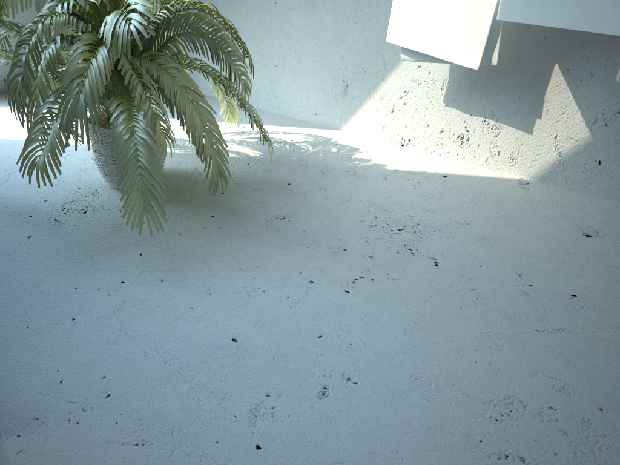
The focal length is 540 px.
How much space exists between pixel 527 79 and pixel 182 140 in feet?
5.13

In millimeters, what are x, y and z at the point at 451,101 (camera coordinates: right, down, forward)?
(623, -578, 2368)

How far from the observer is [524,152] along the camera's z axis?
7.50ft

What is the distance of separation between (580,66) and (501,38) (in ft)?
1.05

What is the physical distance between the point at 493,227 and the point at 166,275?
3.85ft

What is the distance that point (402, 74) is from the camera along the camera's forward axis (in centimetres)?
244

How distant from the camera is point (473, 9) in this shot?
6.42 feet

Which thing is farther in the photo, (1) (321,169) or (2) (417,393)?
(1) (321,169)

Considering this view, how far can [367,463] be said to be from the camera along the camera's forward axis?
1.14 m

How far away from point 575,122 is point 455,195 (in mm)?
543

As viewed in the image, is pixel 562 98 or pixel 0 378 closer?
pixel 0 378

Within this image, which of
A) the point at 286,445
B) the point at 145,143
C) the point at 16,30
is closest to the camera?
the point at 286,445

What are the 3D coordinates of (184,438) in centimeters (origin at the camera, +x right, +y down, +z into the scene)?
(-28, 45, 119)

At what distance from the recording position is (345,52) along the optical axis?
8.39ft

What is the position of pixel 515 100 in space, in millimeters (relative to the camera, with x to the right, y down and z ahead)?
(848, -543, 2214)

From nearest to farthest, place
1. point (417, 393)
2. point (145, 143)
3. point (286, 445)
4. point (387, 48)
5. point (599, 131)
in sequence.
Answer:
point (286, 445), point (417, 393), point (145, 143), point (599, 131), point (387, 48)

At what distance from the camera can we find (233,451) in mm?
1161

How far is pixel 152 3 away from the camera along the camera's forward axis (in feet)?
6.77

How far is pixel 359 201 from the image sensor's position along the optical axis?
2.12 meters

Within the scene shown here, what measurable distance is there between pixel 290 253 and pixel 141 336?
57 centimetres

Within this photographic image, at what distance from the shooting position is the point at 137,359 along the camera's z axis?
4.53 ft

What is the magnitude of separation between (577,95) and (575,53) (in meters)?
0.16
